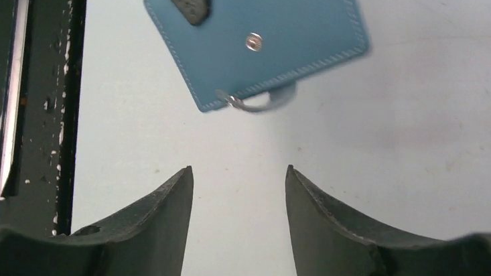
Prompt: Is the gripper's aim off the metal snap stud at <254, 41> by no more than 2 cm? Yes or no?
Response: no

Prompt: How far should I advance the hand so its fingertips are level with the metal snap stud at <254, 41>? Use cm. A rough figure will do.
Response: The metal snap stud at <254, 41> lies ahead of the gripper tips, along the gripper axis, by 5 cm.

